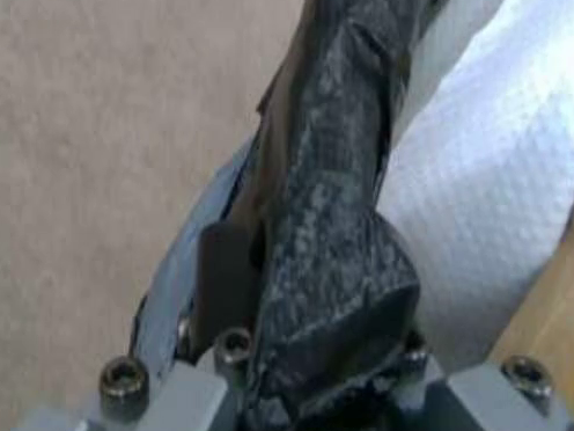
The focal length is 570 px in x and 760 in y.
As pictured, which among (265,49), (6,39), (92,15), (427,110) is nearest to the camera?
(427,110)

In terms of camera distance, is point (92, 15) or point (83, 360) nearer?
point (83, 360)

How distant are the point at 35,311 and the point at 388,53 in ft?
1.514

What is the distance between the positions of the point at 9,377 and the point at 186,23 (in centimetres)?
42.1

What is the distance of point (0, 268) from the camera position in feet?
1.591

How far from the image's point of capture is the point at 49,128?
0.565 meters

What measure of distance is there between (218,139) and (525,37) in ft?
1.899

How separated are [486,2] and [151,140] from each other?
1.791 feet

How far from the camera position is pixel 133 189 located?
596mm

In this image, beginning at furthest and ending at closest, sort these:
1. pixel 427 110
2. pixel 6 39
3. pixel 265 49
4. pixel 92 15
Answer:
1. pixel 265 49
2. pixel 92 15
3. pixel 6 39
4. pixel 427 110

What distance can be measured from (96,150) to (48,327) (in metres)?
0.162

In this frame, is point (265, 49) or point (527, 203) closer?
point (527, 203)

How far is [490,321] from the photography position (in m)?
0.149

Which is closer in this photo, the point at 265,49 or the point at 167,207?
the point at 167,207

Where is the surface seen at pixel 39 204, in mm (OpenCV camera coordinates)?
(-240, -8, 528)

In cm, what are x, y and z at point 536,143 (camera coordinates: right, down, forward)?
(5.8, -1.3, 13.9)

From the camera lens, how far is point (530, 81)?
135 millimetres

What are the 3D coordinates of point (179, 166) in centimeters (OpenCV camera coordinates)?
(-12.4, -4.3, 64.3)

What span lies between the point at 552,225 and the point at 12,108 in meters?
0.537

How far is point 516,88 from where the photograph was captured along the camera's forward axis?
13.5 cm

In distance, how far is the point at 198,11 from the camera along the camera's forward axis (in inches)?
30.08

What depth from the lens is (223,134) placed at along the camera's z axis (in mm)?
701

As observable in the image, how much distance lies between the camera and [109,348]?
514 millimetres
